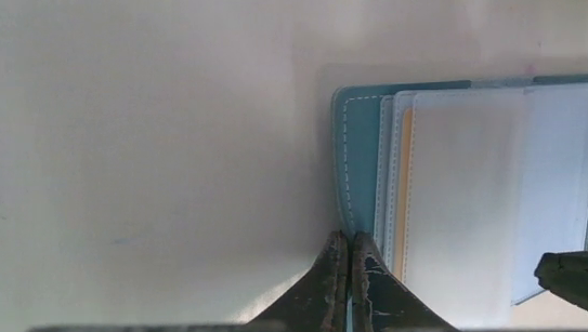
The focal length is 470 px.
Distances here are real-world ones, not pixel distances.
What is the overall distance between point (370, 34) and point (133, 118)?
74 millimetres

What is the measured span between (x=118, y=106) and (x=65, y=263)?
0.04m

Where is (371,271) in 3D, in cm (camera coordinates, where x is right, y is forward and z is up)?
(1.8, 10.6, -2.5)

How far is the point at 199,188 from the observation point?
12.7cm

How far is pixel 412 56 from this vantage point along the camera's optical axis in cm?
15.4

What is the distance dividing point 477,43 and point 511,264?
0.10 m

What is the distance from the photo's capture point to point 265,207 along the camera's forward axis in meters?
0.14

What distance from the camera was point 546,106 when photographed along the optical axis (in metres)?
0.19

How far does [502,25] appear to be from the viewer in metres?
0.17

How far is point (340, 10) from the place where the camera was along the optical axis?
13.9 centimetres

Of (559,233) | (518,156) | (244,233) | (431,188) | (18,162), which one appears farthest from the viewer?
(559,233)

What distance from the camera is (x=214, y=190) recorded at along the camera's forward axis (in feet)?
0.42

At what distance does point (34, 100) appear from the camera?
10.7 centimetres

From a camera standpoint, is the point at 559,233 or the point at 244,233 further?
the point at 559,233

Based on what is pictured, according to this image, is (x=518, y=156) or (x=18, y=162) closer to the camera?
(x=18, y=162)

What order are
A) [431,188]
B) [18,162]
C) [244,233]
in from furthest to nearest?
[431,188] → [244,233] → [18,162]

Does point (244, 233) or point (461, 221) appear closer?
point (244, 233)

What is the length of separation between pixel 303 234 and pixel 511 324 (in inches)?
5.00

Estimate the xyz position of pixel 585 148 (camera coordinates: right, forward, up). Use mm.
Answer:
(139, 205, 9)

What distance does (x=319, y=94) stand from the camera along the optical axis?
0.458ft

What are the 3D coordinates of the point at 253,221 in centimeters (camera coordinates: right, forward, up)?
(-1.1, 13.6, -1.6)

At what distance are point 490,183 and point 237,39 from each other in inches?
4.46
